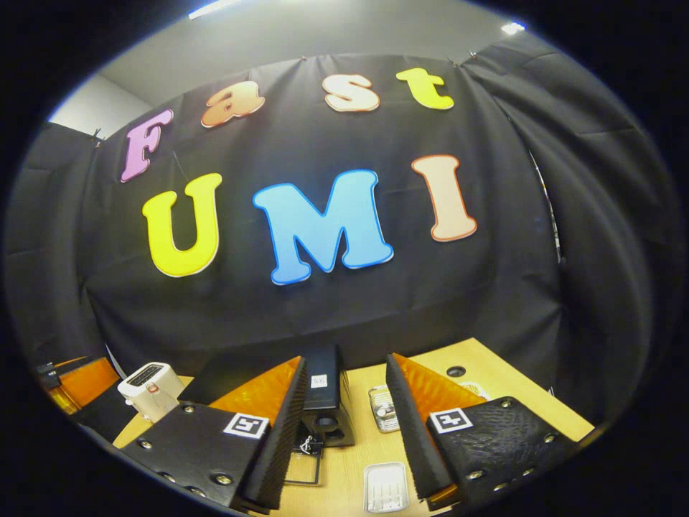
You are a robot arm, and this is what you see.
How far away from the viewer does the spot at (225, 181) sit?
57.0cm
How far away from the viewer does the spot at (212, 368) sit?
42.0cm
How far away from the viewer does the spot at (426, 187) sit?
62.1cm
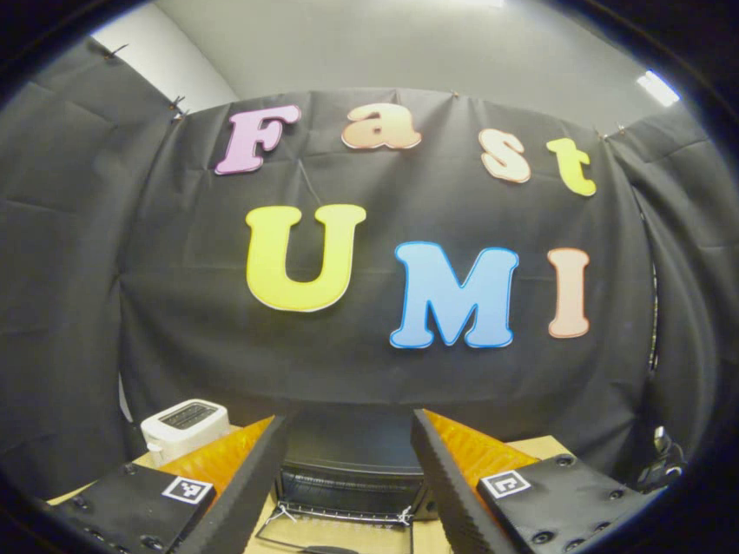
How far away from the viewer does the spot at (194, 285) sit?
71.3cm
How far away from the viewer does the spot at (515, 128) sit?
75.1cm
How far away from the viewer does the spot at (216, 420) sit?
48.6cm
